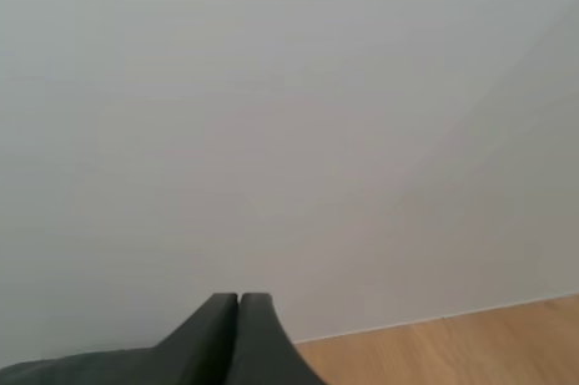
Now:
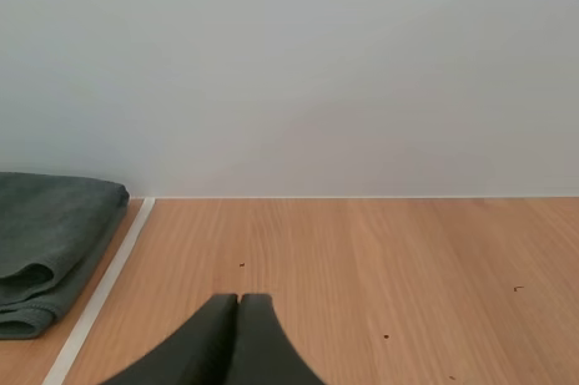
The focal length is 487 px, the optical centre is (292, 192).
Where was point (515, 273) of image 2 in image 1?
out of view
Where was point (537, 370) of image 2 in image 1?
out of view
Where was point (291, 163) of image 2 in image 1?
[349, 299]
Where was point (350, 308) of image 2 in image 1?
out of view
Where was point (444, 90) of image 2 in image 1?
[482, 203]
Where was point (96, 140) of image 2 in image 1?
[163, 307]
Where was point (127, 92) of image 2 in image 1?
[186, 259]
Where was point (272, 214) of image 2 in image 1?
[340, 354]
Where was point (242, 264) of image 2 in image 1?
out of view
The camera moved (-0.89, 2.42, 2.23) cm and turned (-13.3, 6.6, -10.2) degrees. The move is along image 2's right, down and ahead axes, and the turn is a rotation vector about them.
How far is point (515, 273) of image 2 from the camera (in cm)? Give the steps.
In image 1: out of view, so can't triangulate
Depth ~ 38.5 cm
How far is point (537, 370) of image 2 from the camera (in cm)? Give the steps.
In image 1: out of view, so can't triangulate
Depth ~ 29.8 cm
